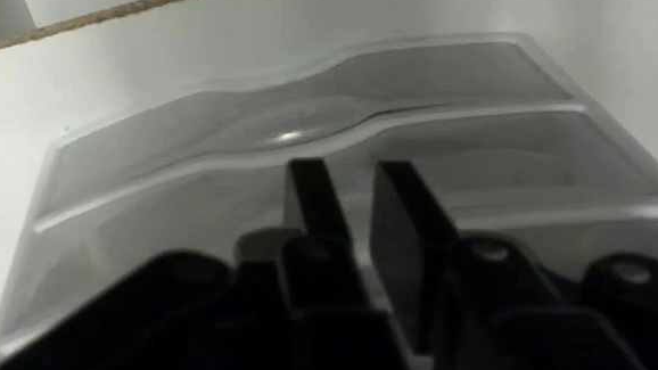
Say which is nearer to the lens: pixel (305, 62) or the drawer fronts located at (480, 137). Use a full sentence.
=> Of the drawer fronts located at (480, 137) and pixel (305, 62), the one nearer the lens is the drawer fronts located at (480, 137).
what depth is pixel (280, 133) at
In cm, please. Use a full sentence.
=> The camera is separated from pixel (280, 133) by 24.7 cm.
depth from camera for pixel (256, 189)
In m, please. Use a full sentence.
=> The range from the camera to pixel (256, 189) is 0.226 m.
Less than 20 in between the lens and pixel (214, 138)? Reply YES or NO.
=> YES.
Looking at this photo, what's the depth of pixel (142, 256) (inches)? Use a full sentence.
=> Pixel (142, 256) is at a depth of 8.2 in.
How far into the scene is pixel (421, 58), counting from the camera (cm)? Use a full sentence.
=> The camera is separated from pixel (421, 58) by 28.1 cm.
